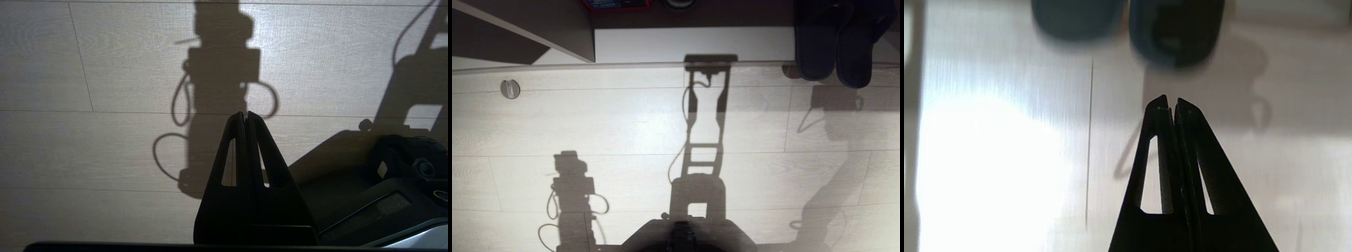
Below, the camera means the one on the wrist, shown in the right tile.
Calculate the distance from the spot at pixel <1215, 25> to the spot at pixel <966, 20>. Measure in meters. 0.259 m
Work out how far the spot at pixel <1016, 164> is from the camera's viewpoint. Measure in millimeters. 392 mm
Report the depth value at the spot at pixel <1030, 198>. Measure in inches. 15.7 in
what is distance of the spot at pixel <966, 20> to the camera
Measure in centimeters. 36.5 cm
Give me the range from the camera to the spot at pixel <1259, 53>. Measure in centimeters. 40.4 cm
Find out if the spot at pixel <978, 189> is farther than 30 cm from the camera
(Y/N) Y
